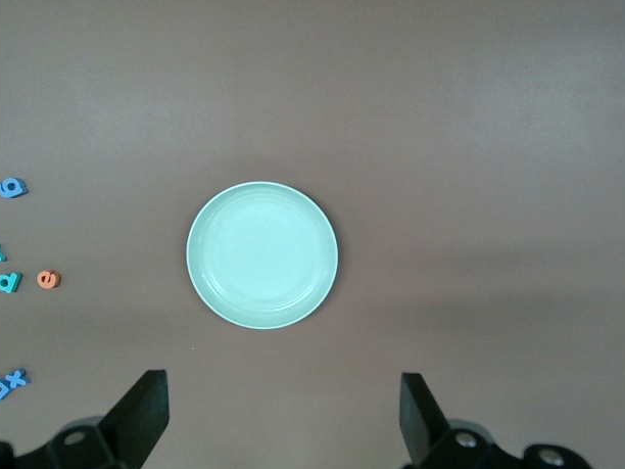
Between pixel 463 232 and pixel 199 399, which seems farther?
pixel 199 399

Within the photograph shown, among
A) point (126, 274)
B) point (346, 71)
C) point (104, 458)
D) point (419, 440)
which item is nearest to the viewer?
point (104, 458)

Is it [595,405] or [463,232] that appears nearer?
[463,232]

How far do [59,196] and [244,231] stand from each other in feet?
0.848

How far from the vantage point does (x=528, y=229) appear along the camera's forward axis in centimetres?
52.8

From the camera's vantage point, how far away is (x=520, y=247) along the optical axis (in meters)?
0.532

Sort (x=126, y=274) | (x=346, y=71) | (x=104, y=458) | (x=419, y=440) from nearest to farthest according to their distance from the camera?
(x=104, y=458), (x=419, y=440), (x=346, y=71), (x=126, y=274)

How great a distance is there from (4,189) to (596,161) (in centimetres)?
78.6

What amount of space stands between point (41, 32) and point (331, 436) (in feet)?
2.223

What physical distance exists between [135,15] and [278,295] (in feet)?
1.325

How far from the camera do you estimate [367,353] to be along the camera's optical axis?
0.561 meters

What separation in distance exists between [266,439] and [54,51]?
60.8cm

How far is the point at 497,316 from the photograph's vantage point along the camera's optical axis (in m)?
0.548

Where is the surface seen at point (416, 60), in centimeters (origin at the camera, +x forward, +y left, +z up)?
(49.7, -13.1, 21.9)

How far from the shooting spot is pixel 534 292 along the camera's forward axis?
0.541 metres

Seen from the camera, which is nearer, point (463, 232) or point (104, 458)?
point (104, 458)

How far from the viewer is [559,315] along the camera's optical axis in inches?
21.47

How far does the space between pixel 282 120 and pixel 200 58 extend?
0.129m

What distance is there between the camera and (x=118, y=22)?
498 mm

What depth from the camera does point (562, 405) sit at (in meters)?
0.566

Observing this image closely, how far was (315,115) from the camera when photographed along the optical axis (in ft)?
1.676

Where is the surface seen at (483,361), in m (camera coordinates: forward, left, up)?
(0.559, -0.244, -0.181)

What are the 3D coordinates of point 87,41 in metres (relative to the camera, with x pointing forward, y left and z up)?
(0.503, 0.287, 0.246)
